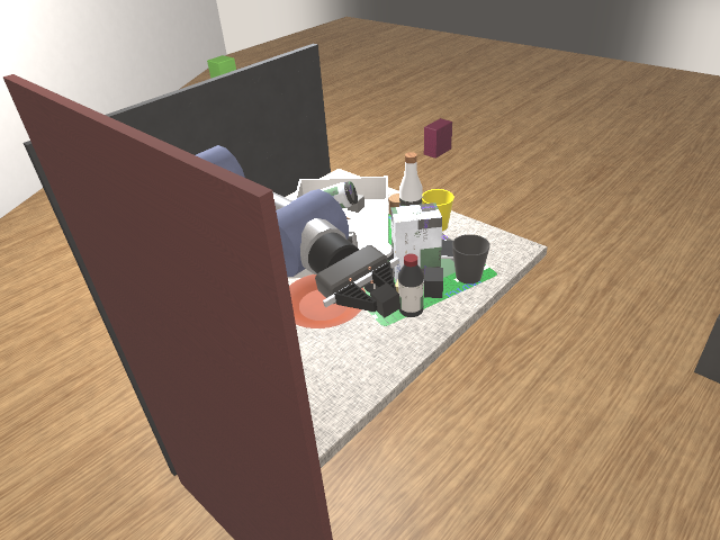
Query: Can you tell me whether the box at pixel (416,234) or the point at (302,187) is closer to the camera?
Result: the box at pixel (416,234)
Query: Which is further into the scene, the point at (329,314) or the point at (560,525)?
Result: the point at (560,525)
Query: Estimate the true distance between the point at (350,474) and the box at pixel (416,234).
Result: 0.99m
